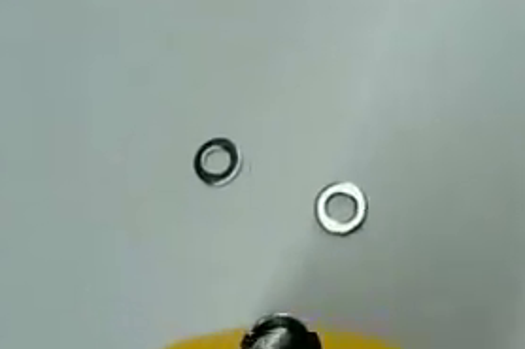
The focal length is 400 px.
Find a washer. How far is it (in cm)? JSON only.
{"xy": [344, 189], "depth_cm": 14.9}
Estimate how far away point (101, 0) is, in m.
0.20
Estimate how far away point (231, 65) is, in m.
0.17
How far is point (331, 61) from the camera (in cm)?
16.9
